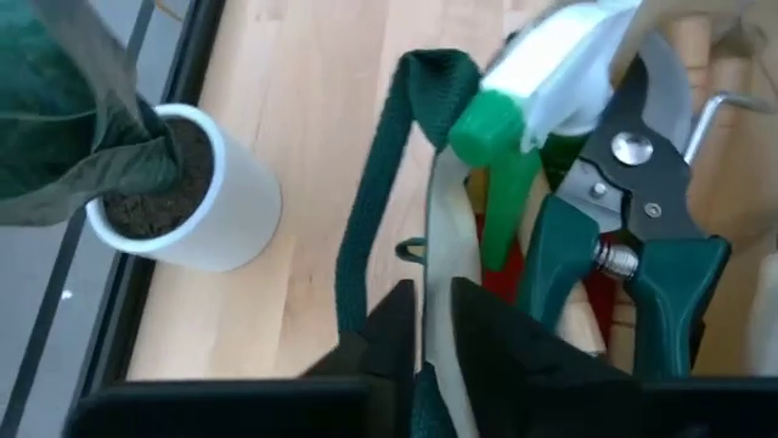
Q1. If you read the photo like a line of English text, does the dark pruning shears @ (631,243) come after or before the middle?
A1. after

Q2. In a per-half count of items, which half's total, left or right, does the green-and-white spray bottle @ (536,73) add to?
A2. right

